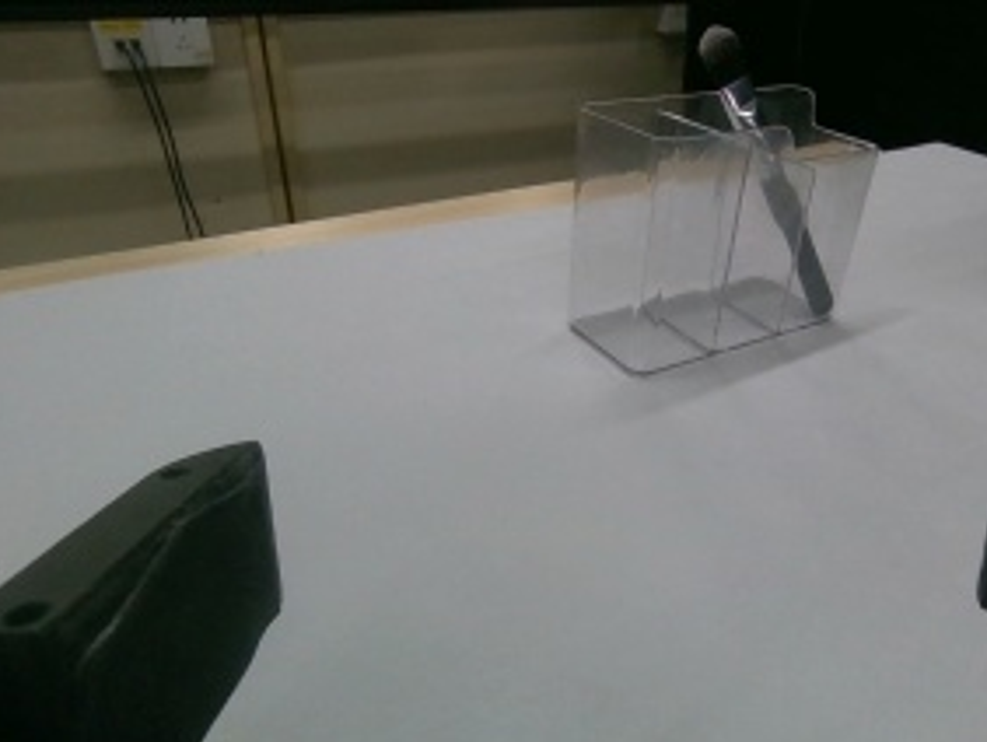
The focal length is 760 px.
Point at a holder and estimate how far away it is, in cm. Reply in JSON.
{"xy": [715, 208], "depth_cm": 29.8}
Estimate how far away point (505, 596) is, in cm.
22.3
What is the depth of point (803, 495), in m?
0.267
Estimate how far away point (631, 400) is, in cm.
31.2
